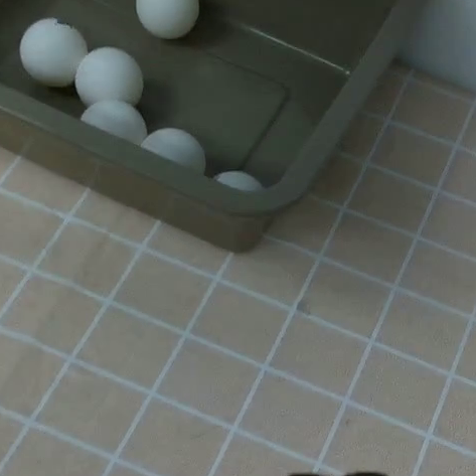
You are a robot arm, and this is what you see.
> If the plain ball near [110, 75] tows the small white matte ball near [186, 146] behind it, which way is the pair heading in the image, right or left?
left
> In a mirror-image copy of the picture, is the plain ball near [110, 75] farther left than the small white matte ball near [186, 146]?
no
